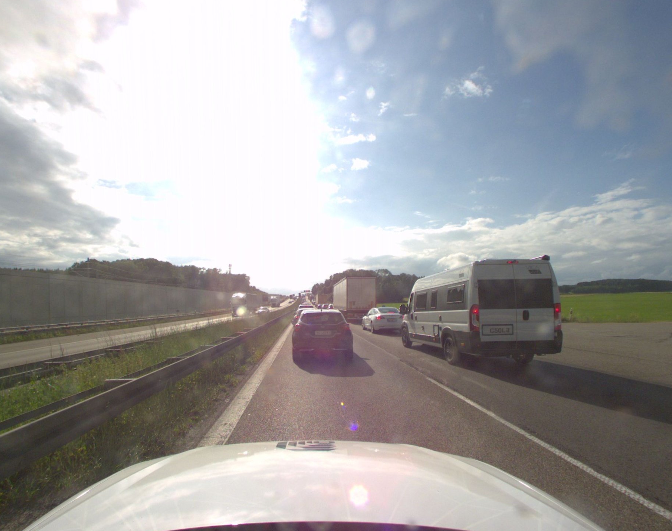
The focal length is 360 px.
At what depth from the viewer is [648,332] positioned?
18.7m

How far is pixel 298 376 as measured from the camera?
24.9ft

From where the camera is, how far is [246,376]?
303 inches

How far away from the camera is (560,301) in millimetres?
8488

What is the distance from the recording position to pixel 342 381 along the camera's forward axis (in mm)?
7187

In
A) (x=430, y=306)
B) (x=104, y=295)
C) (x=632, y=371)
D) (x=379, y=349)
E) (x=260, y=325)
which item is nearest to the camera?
(x=632, y=371)

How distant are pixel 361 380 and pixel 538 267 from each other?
487 centimetres

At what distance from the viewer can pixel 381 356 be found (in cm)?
1083

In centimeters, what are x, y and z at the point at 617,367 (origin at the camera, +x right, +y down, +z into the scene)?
(645, 237, 876)

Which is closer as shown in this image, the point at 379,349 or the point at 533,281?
the point at 533,281

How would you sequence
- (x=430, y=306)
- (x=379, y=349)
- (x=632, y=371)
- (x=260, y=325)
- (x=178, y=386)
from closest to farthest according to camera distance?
1. (x=178, y=386)
2. (x=632, y=371)
3. (x=430, y=306)
4. (x=379, y=349)
5. (x=260, y=325)

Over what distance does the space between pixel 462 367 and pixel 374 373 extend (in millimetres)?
2212

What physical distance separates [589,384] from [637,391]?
0.66 m

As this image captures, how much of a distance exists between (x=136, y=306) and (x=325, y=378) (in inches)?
2034

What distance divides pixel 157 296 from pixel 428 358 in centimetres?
5758

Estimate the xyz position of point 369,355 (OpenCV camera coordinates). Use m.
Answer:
(1.01, 2.75, 10.97)

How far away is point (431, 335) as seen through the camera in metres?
10.5

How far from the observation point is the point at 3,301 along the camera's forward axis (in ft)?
87.7

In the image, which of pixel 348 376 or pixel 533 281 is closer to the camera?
pixel 348 376

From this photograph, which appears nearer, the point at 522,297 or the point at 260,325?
the point at 522,297

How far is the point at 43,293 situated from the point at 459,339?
38182 millimetres

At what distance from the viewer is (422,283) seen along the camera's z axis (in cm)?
1176

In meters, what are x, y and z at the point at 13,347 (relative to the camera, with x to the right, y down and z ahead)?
(-17.65, 4.32, 17.55)
